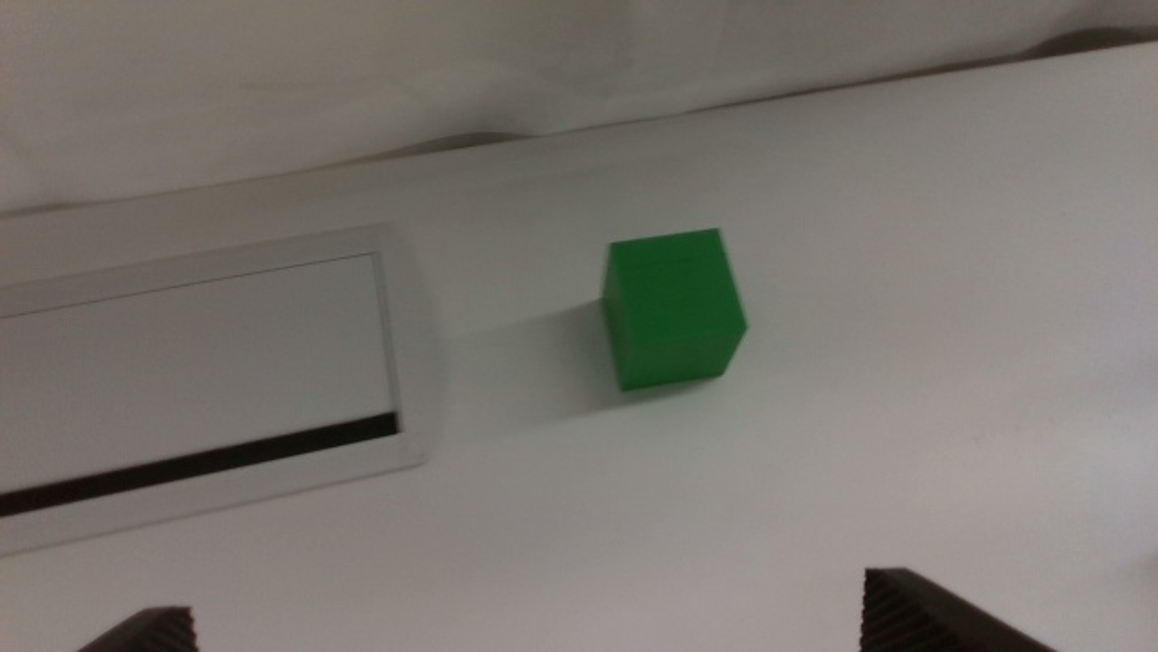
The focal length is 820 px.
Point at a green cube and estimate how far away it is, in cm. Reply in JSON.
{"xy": [677, 325], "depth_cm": 33.8}
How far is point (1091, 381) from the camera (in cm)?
36.9
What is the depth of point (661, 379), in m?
0.37
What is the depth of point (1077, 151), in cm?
41.7
